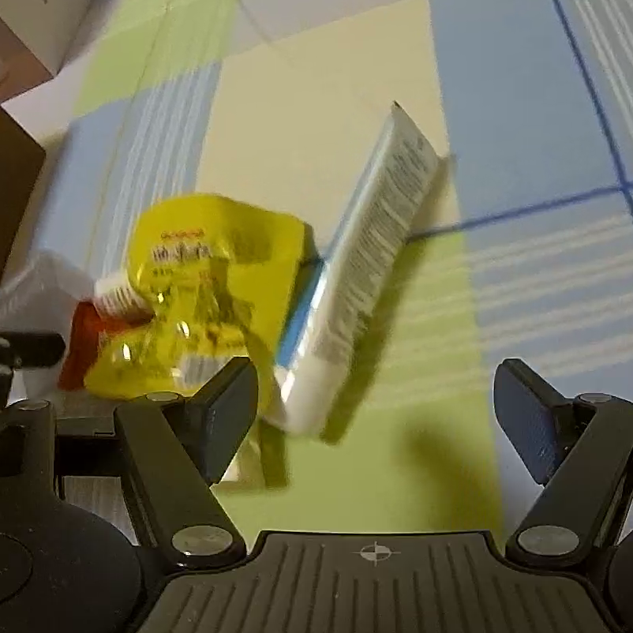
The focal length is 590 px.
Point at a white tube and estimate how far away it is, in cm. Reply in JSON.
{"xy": [329, 318], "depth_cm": 22.0}
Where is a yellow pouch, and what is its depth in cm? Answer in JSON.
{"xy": [215, 265], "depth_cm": 24.3}
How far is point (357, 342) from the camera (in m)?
0.244
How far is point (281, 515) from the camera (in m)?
0.215
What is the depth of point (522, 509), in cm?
18.9
